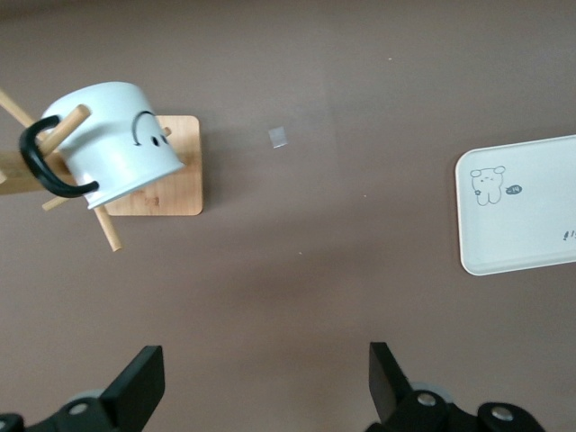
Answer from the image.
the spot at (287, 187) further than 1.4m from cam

no

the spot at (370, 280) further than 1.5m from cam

no

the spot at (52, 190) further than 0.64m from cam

no

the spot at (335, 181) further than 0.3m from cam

yes

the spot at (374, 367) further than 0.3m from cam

no

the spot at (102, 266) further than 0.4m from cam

yes

